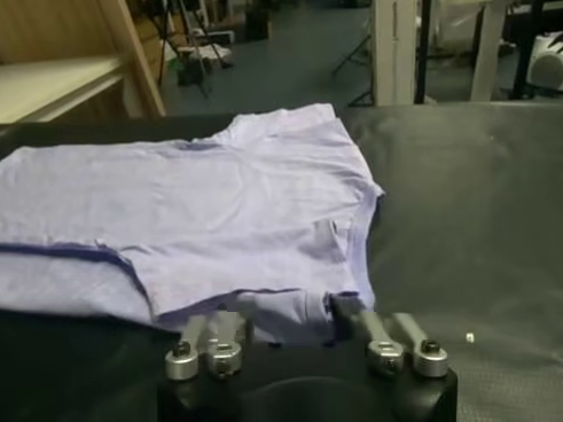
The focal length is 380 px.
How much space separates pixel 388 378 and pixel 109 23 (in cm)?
166.1

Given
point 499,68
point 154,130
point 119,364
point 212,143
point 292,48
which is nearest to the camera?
point 119,364

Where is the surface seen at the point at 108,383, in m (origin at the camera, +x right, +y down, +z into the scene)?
(-0.117, 0.116, 0.248)

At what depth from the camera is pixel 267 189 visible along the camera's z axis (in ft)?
1.340

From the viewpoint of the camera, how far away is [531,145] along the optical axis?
0.407m

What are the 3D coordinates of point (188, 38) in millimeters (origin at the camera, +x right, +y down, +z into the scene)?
(-1066, -1973, 4326)

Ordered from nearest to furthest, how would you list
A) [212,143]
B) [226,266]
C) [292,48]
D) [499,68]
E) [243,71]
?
[226,266] → [212,143] → [499,68] → [243,71] → [292,48]

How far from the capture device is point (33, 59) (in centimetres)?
154.7

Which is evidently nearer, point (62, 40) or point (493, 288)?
point (493, 288)

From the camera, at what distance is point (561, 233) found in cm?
30.0

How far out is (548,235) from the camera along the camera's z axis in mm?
299

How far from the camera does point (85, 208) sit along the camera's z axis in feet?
1.418

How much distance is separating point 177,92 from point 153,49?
70.1 centimetres

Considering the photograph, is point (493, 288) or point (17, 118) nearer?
point (493, 288)

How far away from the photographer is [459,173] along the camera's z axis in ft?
1.267

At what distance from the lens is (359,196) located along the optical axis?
0.368m

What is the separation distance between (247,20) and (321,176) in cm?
525.1

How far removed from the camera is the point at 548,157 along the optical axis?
385 millimetres

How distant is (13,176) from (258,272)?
44.5 centimetres

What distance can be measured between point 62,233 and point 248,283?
0.232 m

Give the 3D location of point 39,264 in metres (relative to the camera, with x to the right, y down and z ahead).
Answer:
(-0.227, 0.050, 0.347)

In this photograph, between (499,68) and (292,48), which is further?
(292,48)

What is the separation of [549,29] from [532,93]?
46.0 cm
